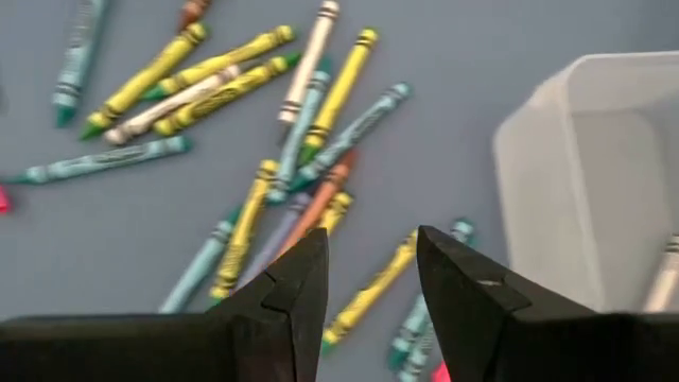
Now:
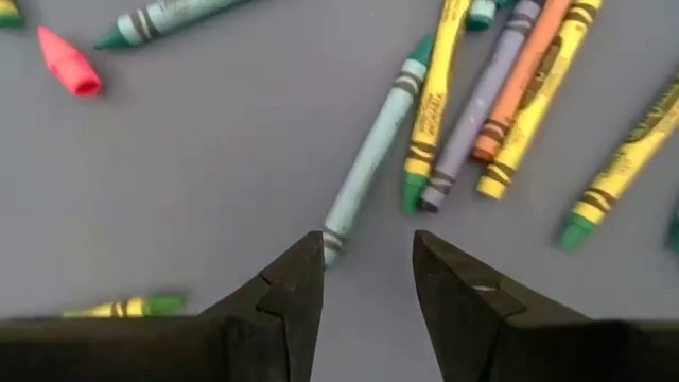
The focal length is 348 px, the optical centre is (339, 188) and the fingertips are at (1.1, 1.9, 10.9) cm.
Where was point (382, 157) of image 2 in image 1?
[196, 282]
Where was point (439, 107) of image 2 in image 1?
[239, 254]
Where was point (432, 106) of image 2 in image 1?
[233, 253]
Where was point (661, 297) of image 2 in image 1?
out of view
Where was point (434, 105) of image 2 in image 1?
[235, 252]
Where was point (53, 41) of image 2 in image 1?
out of view
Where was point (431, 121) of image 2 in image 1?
[231, 263]
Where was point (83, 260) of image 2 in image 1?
out of view
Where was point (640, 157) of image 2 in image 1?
[366, 300]
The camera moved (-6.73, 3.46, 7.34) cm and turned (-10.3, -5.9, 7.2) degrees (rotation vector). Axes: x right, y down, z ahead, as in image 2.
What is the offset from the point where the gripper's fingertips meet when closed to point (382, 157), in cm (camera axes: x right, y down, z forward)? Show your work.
Match in image 1: (196, 282)
Lens distortion: small
With the camera's turn undone = (196, 282) rotated by (10.3, 5.9, -7.2) degrees = (248, 229)
Disparity in x = 248 - 382 = -134 px
Pixels from centre = 248 - 339 = -91 px
Depth = (focal length * move right - pixels from centre * move ahead) / disparity = (348 * (-6.73) - (-91) * 7.34) / (-134) = (-2342.04 - (-667.94)) / (-134) = -1674.1 / (-134) = 12.5 cm
Right of the camera = (x - centre x) * depth / focal length = (382 - 339) * 12.5 / 348 = 1.5 cm
Down from the camera = (y - centre y) * depth / focal length = (157 - 188) * 12.5 / 348 = -1.1 cm
Offset = (right, down, depth) - fingertips = (1.5, -1.1, 12.5) - (1.1, 1.9, 10.9) = (0.4, -3.0, 1.6) cm
Between the fingers? no
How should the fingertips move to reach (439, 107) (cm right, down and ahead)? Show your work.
Match in image 1: (239, 254)
Lens distortion: small
With the camera's turn undone = (239, 254) rotated by (10.3, 5.9, -7.2) degrees = (283, 199)
Disparity in x = 283 - 439 = -156 px
Pixels from centre = 283 - 339 = -56 px
Depth = (focal length * move right - pixels from centre * move ahead) / disparity = (348 * (-6.73) - (-56) * 7.34) / (-156) = (-2342.04 - (-411.04)) / (-156) = -1931 / (-156) = 12.4 cm
Right of the camera = (x - centre x) * depth / focal length = (439 - 339) * 12.4 / 348 = 3.6 cm
Down from the camera = (y - centre y) * depth / focal length = (107 - 188) * 12.4 / 348 = -2.9 cm
Offset = (right, down, depth) - fingertips = (3.6, -2.9, 12.4) - (1.1, 1.9, 10.9) = (2.5, -4.8, 1.5) cm
Between the fingers? no
